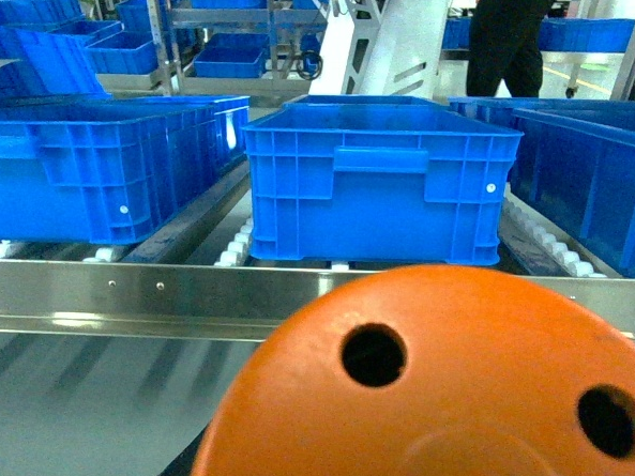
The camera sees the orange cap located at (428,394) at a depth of 6.5 cm.
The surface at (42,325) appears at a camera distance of 53.3 cm.
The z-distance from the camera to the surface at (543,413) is 6.2 cm.
